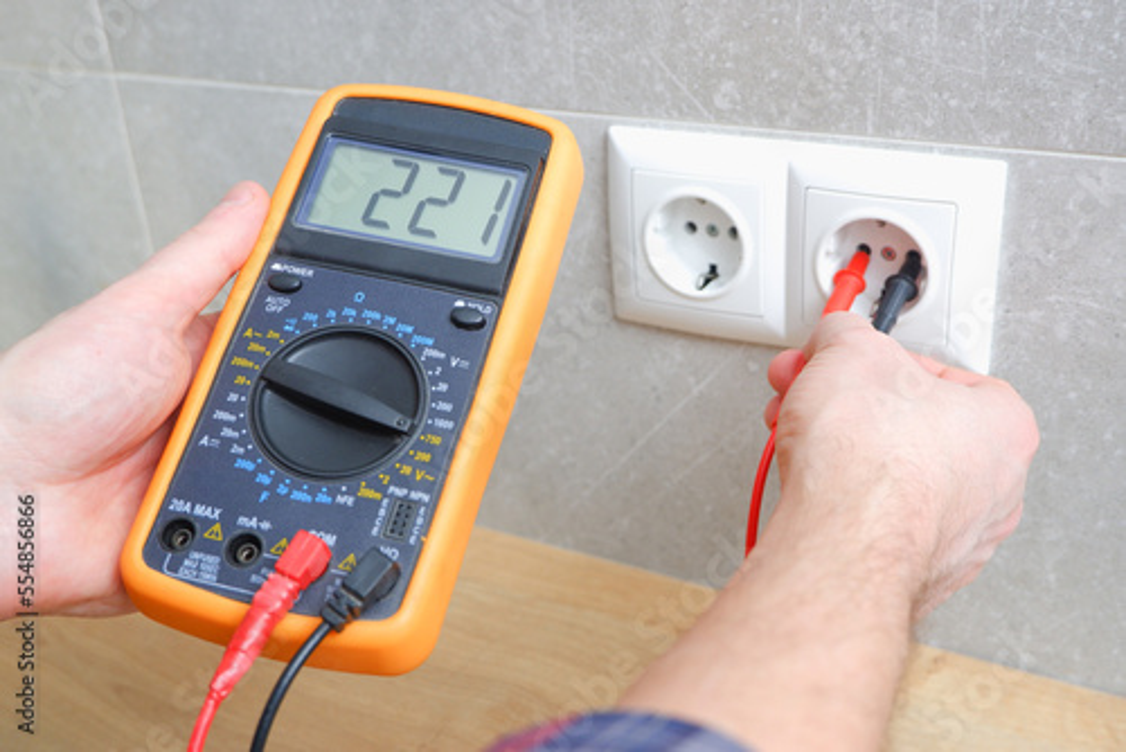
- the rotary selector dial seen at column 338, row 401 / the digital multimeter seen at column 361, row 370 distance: 1.9 cm
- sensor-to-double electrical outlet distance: 56.2 cm
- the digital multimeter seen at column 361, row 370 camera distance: 53.5 cm
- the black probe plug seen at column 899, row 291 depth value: 54.3 cm
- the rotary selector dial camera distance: 52.0 cm
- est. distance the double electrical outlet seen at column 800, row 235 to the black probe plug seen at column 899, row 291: 4.2 cm
